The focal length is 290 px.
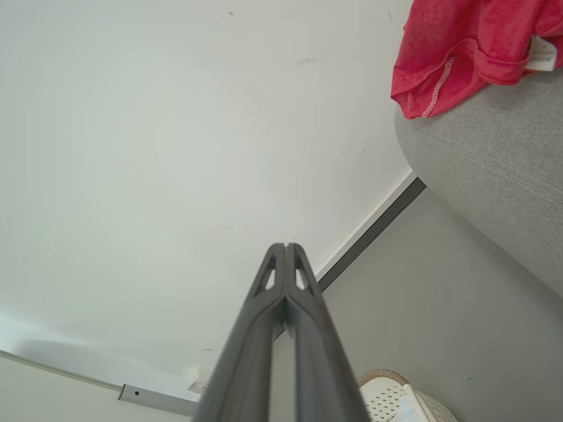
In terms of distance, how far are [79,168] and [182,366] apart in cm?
76.3

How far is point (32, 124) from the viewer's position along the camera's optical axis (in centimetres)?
60.6

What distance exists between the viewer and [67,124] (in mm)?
613

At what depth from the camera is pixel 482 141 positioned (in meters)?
0.245

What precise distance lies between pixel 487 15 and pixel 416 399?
1.353 feet

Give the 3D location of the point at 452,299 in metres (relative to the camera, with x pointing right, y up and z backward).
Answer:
(0.331, -0.172, -0.530)

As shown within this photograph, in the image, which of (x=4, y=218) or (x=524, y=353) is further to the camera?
(x=4, y=218)

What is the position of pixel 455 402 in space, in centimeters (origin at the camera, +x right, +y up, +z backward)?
(28.8, -31.7, -43.2)

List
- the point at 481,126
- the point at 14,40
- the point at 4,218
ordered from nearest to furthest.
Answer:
the point at 481,126
the point at 14,40
the point at 4,218

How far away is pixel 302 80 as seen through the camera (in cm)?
60.8

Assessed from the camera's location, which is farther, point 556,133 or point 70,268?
point 70,268

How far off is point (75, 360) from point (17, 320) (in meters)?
0.235

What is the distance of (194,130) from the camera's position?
0.639 metres

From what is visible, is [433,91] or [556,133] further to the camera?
[433,91]

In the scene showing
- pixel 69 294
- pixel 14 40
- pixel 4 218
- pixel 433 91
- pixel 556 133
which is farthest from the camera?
pixel 69 294

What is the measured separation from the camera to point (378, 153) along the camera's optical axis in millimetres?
693

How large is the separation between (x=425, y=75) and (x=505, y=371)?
443 mm

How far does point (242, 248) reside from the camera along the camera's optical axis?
2.591 ft

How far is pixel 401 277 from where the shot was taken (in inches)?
26.02

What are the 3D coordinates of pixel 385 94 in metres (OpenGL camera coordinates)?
(0.222, 0.252, -0.628)

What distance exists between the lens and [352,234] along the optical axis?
0.789 meters

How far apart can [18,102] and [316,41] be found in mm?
612

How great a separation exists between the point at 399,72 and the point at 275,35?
13.45 inches
